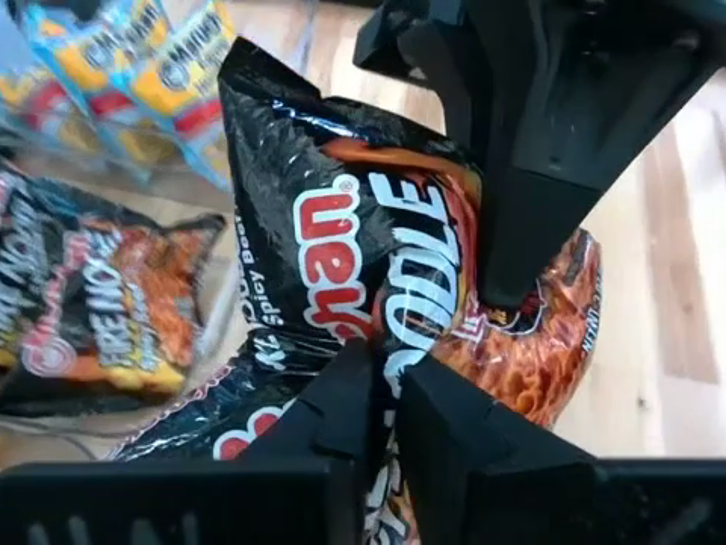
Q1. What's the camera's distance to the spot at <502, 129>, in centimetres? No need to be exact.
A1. Around 12 cm.

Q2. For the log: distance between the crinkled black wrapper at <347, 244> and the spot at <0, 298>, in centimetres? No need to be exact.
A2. Around 27 cm.

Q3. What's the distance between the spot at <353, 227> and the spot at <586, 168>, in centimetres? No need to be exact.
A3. Around 6 cm.

